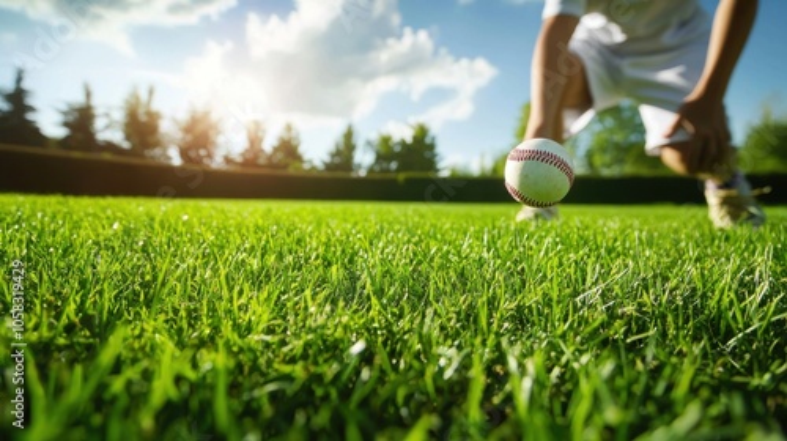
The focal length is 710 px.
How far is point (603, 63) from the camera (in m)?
1.135
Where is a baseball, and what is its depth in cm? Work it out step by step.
Location: (539, 172)
Edge pixels: (506, 177), (573, 169)
Apparent span = sqrt((573 - 506)^2 + (177 - 169)^2) = 67 px
Physical span: about 7.4 cm
Distance from the camera = focal length * physical span / apparent span = 710 * 7.4 / 67 = 78.4 cm
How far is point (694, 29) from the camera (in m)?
1.131
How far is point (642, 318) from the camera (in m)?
0.492
